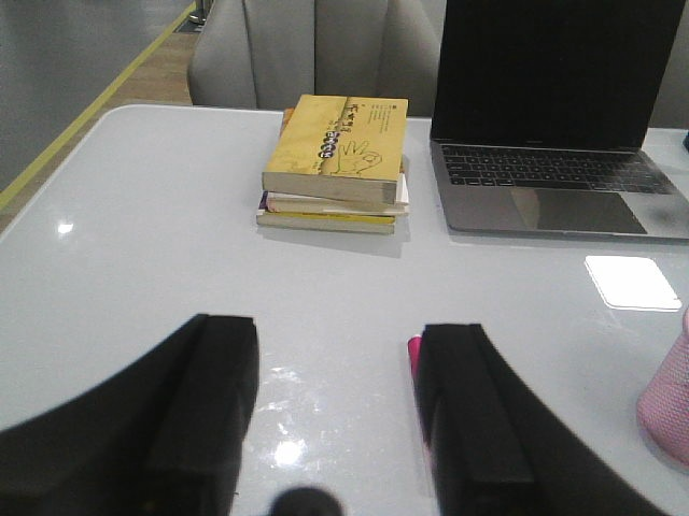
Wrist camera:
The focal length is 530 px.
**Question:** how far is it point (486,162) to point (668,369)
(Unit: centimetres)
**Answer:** 37.8 centimetres.

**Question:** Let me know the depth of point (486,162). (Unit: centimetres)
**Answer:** 70.6 centimetres.

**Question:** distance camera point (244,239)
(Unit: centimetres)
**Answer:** 56.8 centimetres.

